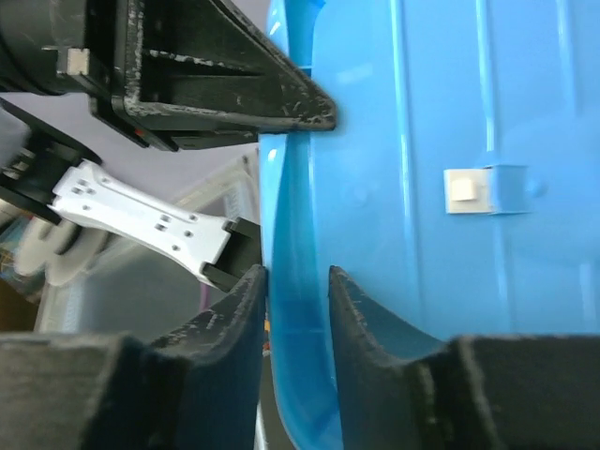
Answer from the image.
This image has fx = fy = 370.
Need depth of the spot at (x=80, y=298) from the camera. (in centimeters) 68.5 cm.
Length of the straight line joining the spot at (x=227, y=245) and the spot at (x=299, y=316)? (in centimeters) They're about 20.9 cm apart.
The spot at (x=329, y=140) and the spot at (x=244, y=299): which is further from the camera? The spot at (x=329, y=140), I'd say.
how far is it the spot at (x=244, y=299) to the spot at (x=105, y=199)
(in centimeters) I'd say 33.2 cm.
